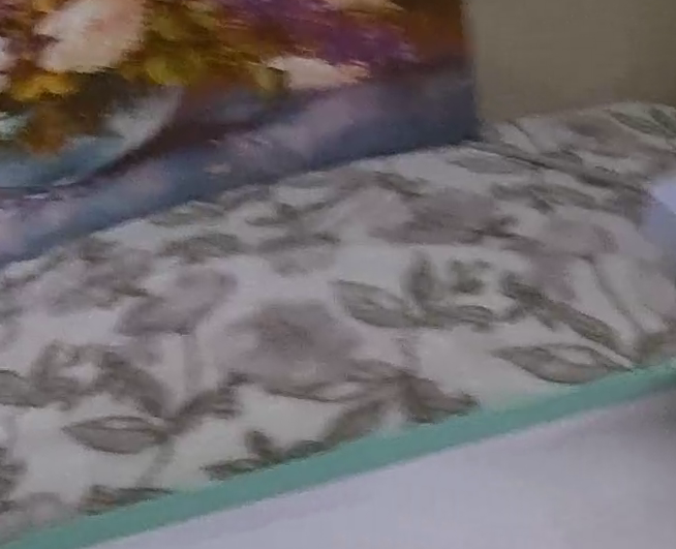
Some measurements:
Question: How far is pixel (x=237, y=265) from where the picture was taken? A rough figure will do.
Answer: About 37cm.

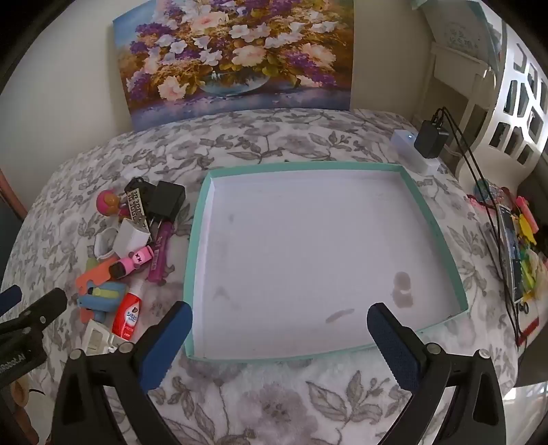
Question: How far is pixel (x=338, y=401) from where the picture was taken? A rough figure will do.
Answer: About 14cm.

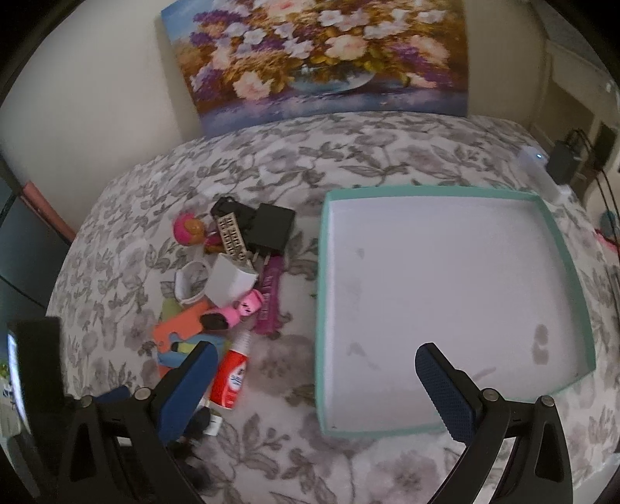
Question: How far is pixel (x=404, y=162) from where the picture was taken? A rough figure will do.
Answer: About 29cm.

